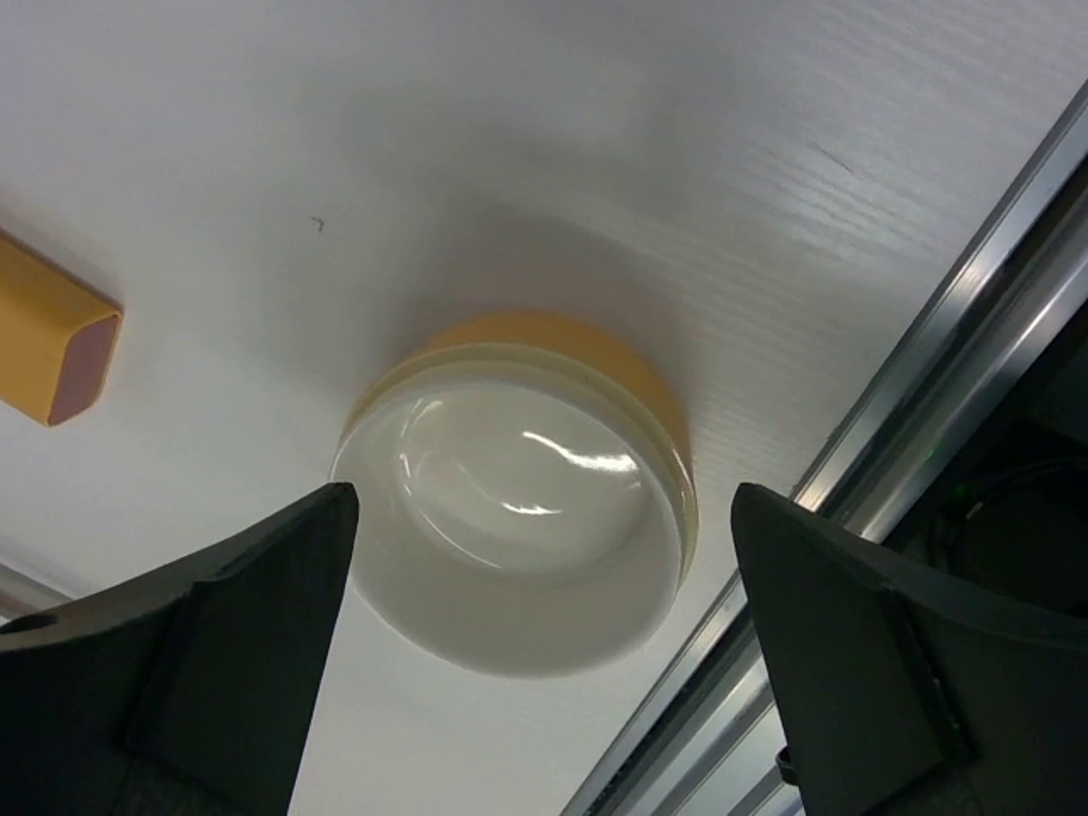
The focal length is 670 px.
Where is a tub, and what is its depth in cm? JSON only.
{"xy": [519, 519], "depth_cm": 26.1}
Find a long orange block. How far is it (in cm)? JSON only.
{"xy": [51, 349], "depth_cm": 23.4}
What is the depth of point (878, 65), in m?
0.18
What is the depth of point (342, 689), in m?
0.32
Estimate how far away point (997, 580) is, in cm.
18.7
